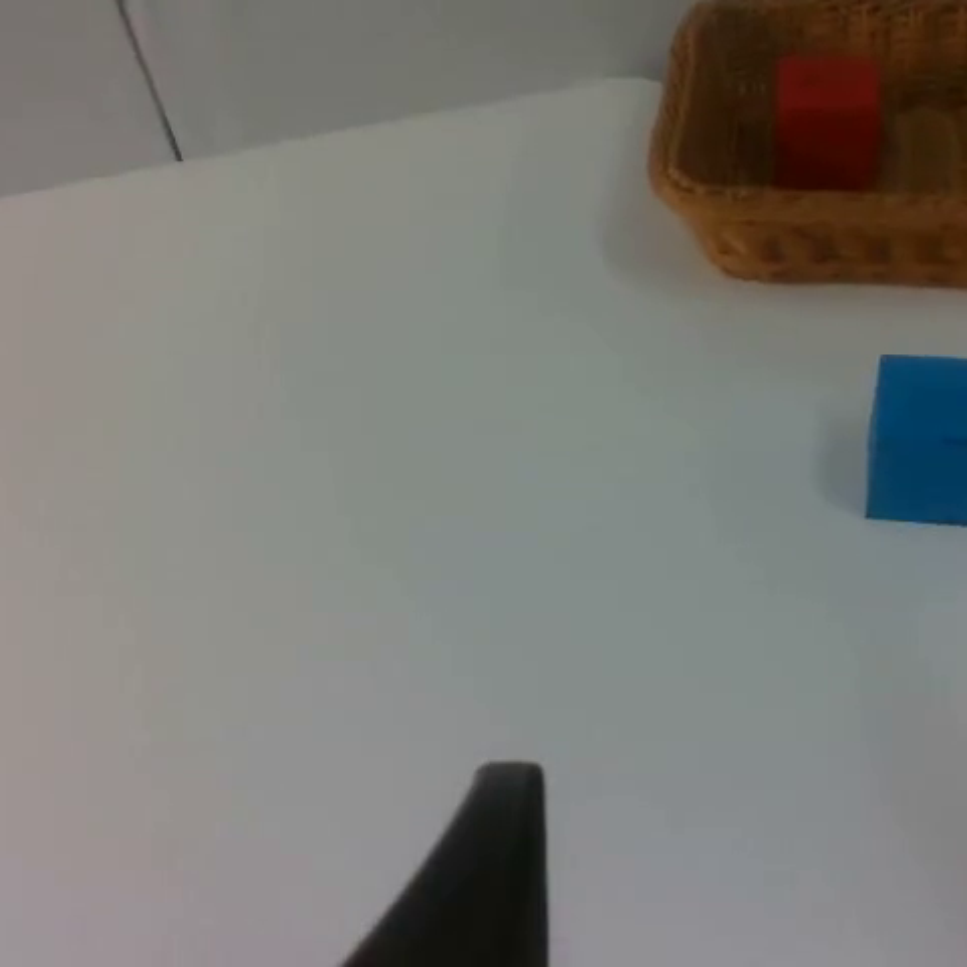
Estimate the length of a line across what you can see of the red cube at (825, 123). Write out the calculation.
True size ≈ 5.0 cm
Opposite edges: (776, 123), (881, 123)
Apparent size = 881 - 776 = 105 px
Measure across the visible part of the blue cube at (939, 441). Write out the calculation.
True size ≈ 6.6 cm
Opposite edges: (933, 523), (946, 358)
Apparent size = √((946 - 933)² + (523 - 358)²) = 166 px
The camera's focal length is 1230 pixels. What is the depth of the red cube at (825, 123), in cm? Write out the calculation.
Distance = focal length × true size / apparent size = 1230 × 5.0 / 105 = 58.6 cm
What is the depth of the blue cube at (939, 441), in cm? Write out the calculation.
Distance = focal length × true size / apparent size = 1230 × 6.6 / 166 = 48.9 cm
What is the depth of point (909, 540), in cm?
49.8
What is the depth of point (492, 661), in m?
0.474
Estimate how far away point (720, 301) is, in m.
0.605
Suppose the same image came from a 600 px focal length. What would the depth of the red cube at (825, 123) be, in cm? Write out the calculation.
Distance = focal length × true size / apparent size = 600 × 5.0 / 105 = 28.6 cm
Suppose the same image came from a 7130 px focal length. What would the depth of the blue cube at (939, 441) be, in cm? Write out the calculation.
Distance = focal length × true size / apparent size = 7130 × 6.6 / 166 = 283.5 cm
